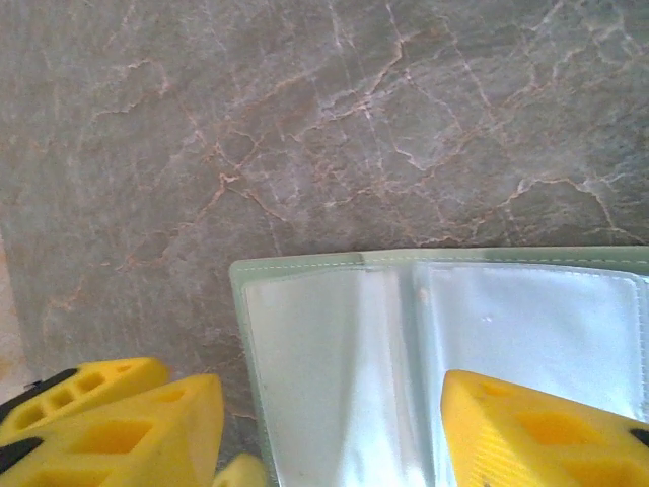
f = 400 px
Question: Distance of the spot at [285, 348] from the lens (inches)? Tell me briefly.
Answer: About 7.0 in from the camera.

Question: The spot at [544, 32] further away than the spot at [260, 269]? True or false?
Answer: false

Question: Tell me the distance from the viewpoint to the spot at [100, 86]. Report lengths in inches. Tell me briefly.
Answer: Estimated at 10.1 in.

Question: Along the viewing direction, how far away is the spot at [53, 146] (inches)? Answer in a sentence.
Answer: I'd estimate 12.8 in.

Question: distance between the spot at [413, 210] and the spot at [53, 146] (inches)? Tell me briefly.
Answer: approx 12.9 in

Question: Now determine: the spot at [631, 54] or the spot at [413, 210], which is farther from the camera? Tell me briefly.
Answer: Looks like the spot at [413, 210].

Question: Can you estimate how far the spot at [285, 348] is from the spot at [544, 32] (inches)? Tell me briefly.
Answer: About 5.8 in, straight-line.

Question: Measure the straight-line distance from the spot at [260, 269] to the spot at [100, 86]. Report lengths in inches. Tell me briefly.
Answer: Straight line: 7.0 in.

